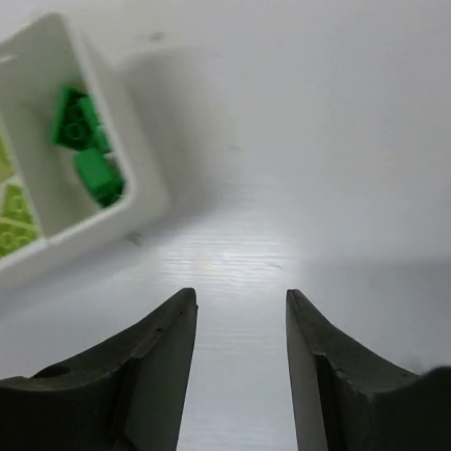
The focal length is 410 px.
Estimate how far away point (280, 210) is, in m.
0.319
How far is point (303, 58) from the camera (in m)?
0.317
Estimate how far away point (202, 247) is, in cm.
33.1
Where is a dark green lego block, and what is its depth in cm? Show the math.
Pixel: (72, 132)
Edge pixels: (71, 148), (79, 90)
Size in the image = sqrt((79 - 71)**2 + (148 - 90)**2) = 59 px
Real size ~ 4.7 cm
Depth = focal length * real size / size in the image = 410 * 4.7 / 59 = 32.7 cm
